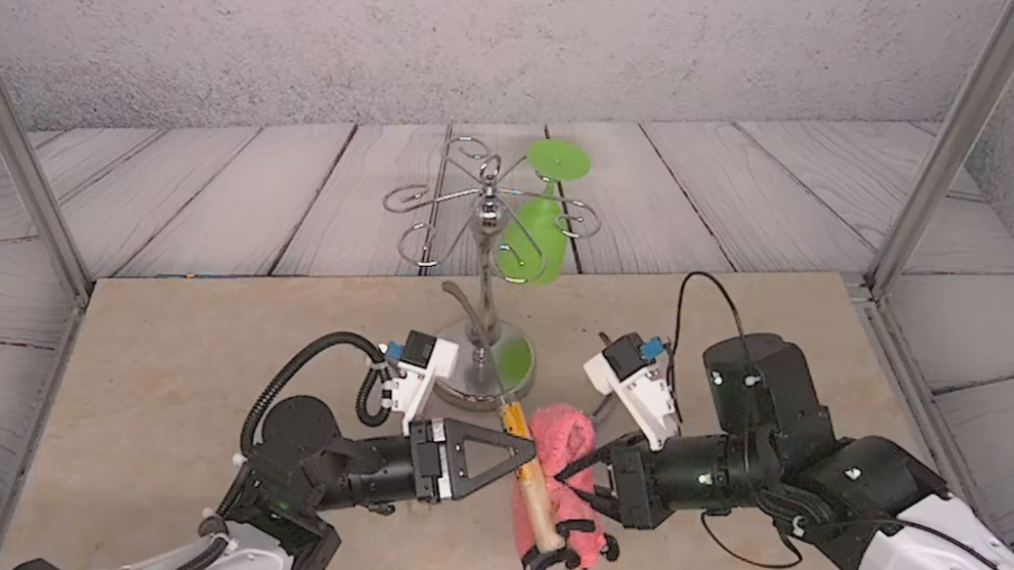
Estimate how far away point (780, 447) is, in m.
0.58
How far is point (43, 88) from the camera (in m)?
1.03
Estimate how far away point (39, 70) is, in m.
1.02
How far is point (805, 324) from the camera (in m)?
1.20
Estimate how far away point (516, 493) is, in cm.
72.1
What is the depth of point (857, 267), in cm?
126.4
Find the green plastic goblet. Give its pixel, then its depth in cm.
(538, 226), 100.5 cm
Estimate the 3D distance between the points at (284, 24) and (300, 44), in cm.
2.9
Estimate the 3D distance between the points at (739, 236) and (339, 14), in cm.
64.6
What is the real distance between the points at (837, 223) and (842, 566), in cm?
79.7
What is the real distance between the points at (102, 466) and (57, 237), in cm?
35.0
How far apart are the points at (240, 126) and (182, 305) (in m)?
0.29
